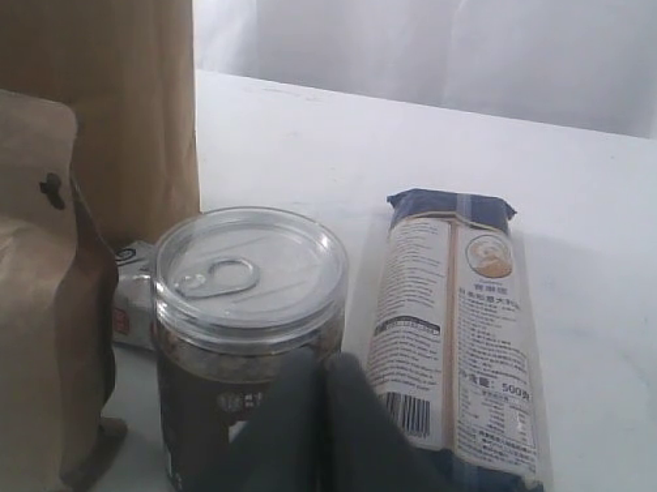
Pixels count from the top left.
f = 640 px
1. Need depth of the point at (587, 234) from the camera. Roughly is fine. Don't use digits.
Twenty-one inches.
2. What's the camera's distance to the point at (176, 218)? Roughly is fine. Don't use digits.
Seventeen inches.
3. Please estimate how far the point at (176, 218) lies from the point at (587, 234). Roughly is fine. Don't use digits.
Thirteen inches.
